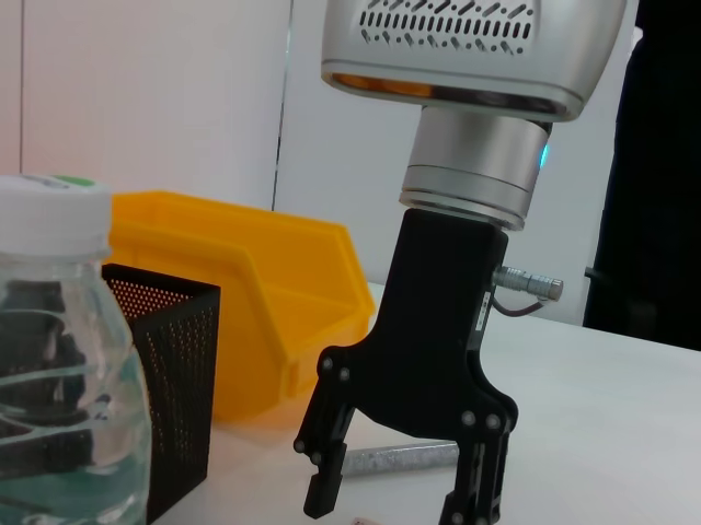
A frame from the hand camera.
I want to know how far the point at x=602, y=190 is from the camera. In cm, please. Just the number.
76.8
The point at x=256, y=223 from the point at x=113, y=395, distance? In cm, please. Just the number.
35.2
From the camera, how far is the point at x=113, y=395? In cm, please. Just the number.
18.8
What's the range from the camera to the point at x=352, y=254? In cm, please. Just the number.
51.1
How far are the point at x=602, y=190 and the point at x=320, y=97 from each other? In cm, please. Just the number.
36.0
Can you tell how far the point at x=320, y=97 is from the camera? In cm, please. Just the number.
85.2
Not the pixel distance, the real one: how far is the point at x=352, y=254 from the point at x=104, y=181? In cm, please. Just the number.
24.6
